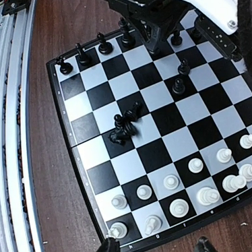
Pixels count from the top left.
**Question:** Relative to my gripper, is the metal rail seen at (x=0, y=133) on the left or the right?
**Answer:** Left.

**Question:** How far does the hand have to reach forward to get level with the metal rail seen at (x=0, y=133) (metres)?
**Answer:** 0.202 metres.

